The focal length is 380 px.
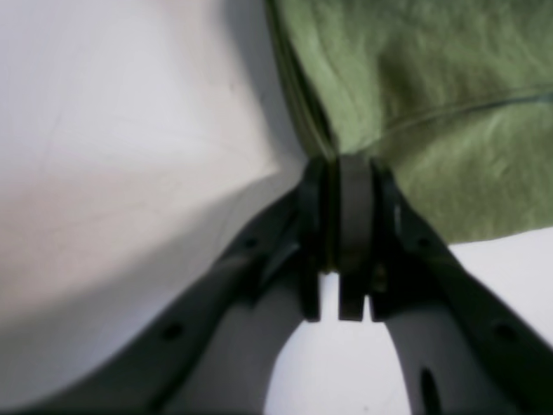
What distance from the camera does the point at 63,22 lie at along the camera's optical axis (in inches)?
4.72

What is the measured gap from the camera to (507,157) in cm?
11.1

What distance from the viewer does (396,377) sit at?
124 millimetres

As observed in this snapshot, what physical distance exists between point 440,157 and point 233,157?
6.3 cm

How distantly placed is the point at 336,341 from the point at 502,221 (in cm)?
6.7

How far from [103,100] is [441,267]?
105mm

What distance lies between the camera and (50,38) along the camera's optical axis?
12.1 centimetres

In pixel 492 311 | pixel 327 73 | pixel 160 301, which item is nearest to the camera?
pixel 492 311

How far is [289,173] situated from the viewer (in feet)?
0.386

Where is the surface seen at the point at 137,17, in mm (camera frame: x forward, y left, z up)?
(117, 39, 55)

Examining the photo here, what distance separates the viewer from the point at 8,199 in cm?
12.8

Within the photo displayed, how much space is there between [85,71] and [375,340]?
121mm

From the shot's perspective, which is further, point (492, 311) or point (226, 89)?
point (226, 89)

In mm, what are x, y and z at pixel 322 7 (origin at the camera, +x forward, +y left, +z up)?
(104, -13, 55)

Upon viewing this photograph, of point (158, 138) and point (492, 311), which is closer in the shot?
point (492, 311)

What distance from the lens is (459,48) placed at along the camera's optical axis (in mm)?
107

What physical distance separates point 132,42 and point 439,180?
0.099 metres

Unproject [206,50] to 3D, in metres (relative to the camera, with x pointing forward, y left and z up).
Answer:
(0.116, 0.020, 0.046)

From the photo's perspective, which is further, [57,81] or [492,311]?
[57,81]

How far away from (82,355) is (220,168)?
0.074m

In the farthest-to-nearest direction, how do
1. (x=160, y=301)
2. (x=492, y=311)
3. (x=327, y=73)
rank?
(x=160, y=301) > (x=327, y=73) > (x=492, y=311)

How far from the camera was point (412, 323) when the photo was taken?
7.9cm

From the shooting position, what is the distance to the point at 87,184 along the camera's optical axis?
12.5 cm
